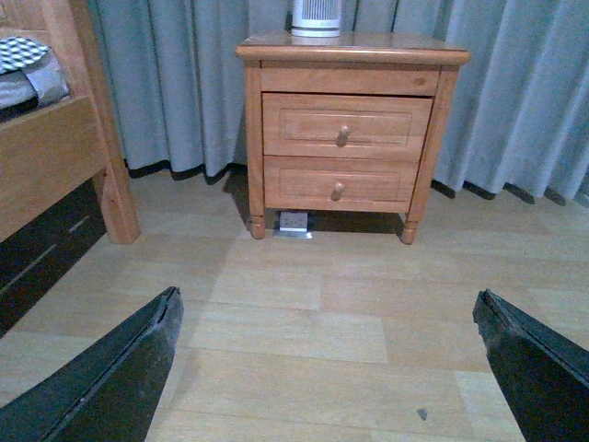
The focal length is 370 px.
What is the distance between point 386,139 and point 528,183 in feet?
2.23

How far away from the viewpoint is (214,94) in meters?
1.12

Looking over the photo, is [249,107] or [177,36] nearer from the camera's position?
[249,107]

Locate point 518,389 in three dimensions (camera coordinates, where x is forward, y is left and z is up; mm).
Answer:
(84, -52, -38)

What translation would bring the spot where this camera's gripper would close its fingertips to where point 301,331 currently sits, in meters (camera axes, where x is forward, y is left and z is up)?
(0.654, -0.006, -0.196)

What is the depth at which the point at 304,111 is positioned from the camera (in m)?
0.83

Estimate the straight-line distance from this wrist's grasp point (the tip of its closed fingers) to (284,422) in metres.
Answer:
0.57

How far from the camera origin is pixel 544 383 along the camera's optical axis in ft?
0.25

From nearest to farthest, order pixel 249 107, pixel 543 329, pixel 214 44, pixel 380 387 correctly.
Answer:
1. pixel 543 329
2. pixel 380 387
3. pixel 249 107
4. pixel 214 44

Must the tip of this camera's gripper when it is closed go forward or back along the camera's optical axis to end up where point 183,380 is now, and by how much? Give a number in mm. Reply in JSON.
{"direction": "forward", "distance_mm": 549}

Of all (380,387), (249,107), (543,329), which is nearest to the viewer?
(543,329)

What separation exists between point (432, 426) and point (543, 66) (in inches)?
39.61

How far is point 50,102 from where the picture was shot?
0.70 m

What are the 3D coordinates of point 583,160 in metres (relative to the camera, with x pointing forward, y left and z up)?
(1.108, -0.882, 0.200)

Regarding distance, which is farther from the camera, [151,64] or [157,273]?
[151,64]

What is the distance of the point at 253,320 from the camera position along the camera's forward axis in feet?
2.56

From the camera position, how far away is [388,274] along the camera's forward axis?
0.92 meters

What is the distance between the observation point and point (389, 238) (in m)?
1.05

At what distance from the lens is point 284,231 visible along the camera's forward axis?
1.07 m

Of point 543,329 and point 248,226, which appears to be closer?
point 543,329

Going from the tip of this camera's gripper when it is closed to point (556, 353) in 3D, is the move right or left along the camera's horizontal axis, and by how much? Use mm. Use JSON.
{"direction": "right", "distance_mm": 45}

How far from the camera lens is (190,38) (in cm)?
106.5

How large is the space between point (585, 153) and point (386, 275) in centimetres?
75.4

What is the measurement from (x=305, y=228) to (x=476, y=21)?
2.349 ft

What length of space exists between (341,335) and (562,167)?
38.57 inches

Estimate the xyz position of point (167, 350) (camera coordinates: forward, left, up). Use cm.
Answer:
(9.1, 3.1, -3.1)

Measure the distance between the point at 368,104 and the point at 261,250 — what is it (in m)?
0.46
